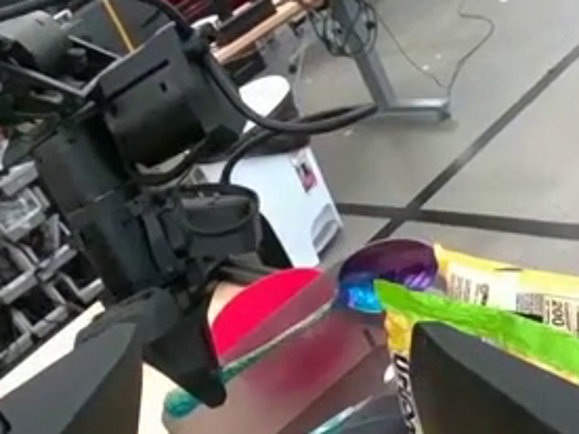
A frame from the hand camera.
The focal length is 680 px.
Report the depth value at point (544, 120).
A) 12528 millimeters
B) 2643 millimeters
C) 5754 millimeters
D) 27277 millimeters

B

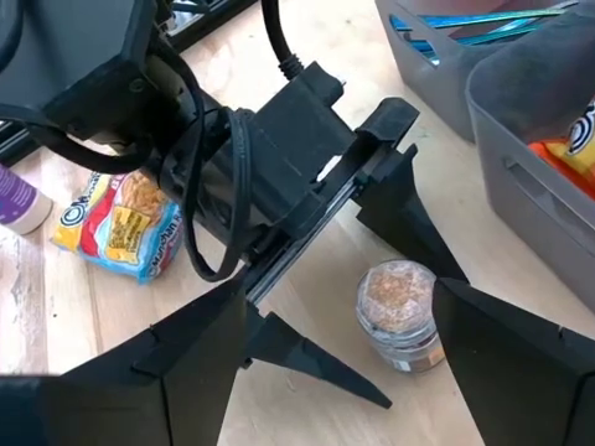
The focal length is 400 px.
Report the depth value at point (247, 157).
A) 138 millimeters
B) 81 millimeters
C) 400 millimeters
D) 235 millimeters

A

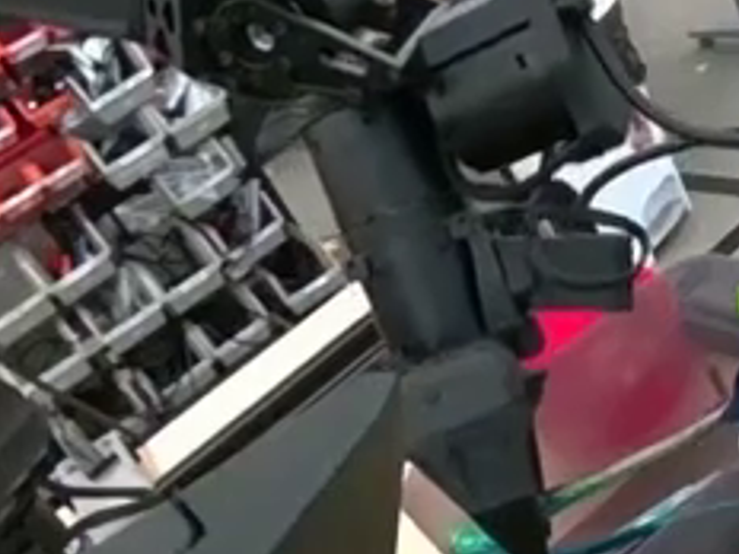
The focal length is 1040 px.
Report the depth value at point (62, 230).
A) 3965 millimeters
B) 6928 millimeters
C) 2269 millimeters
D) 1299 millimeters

C

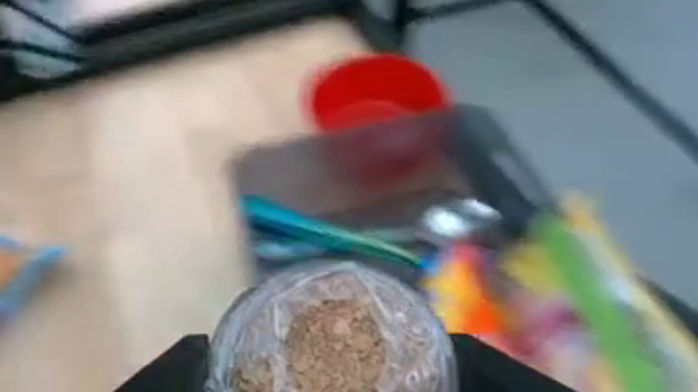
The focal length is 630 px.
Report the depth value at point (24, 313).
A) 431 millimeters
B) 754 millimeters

A

